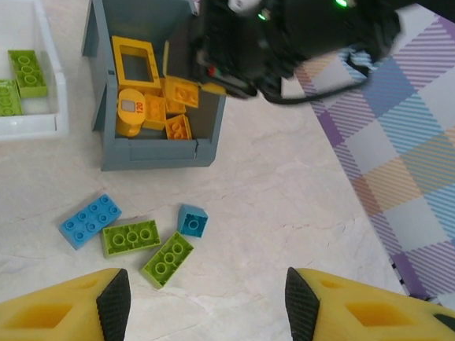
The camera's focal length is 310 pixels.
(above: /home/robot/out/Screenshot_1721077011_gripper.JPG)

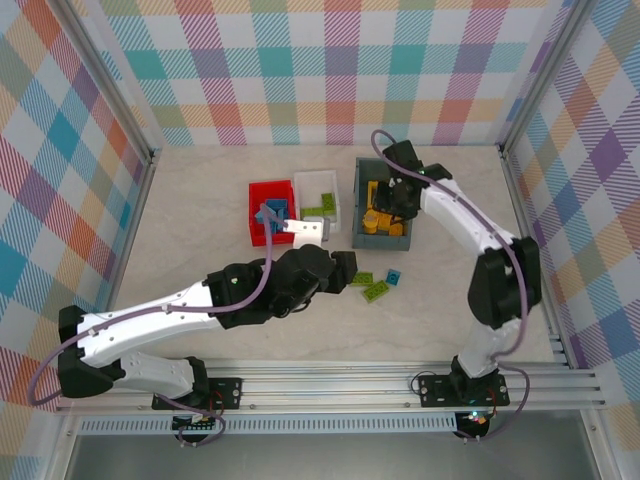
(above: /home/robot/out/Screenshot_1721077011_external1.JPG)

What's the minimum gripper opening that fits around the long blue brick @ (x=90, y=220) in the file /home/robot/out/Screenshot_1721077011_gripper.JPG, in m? Somewhere near 0.033 m.
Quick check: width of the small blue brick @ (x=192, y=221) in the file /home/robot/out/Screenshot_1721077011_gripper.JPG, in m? It's about 0.038 m across.
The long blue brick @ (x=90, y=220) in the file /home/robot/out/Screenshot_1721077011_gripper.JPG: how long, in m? It's about 0.065 m long.
